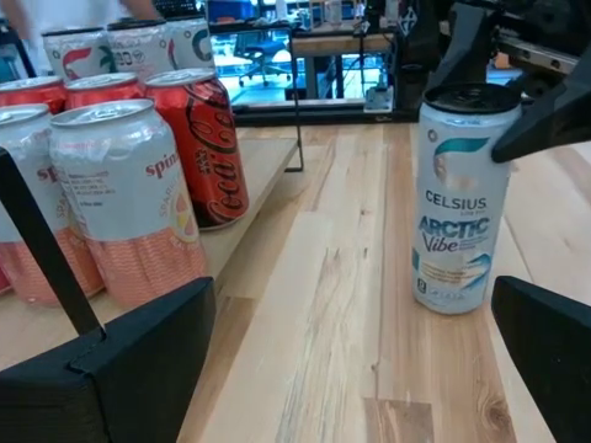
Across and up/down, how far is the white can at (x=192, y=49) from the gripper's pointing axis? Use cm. 13.5 to the left and 8.7 up
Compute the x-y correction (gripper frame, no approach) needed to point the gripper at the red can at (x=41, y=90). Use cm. 22.2 to the left and 5.1 up
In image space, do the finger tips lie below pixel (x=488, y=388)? no
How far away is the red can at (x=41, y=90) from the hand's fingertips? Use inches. 12.5
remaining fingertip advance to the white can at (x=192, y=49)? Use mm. 332
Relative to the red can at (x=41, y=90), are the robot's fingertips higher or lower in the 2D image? lower
